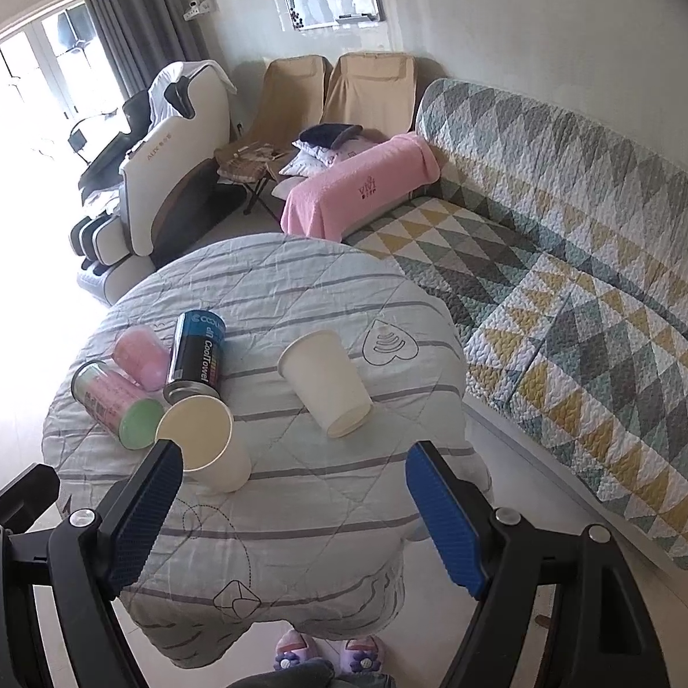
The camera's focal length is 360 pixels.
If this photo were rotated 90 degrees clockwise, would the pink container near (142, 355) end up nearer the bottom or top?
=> top
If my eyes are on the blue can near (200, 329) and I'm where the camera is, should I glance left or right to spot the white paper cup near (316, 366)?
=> right
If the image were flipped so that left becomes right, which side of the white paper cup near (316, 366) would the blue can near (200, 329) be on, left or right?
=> right
